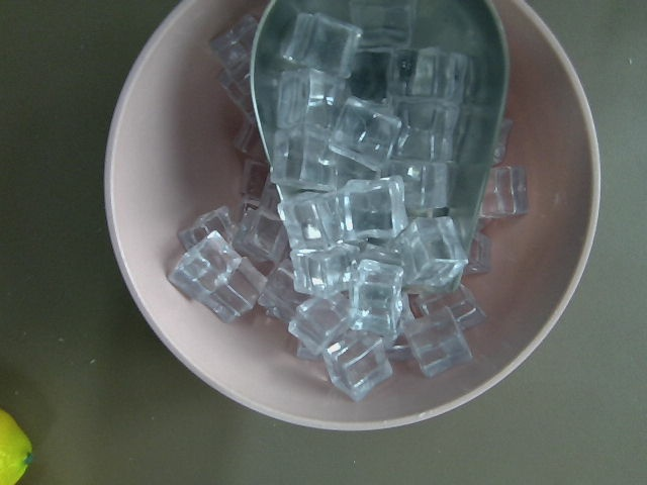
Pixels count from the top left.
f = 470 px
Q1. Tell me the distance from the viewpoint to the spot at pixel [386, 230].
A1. 7.7 inches

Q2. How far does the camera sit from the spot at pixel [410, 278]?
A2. 8.0 inches

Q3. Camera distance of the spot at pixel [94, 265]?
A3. 11.6 inches

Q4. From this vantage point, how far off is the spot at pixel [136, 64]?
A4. 7.3 inches

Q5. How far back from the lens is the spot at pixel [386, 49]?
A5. 7.7 inches

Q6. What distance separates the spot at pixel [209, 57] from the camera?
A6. 8.6 inches

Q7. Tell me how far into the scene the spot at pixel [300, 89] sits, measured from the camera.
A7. 7.8 inches

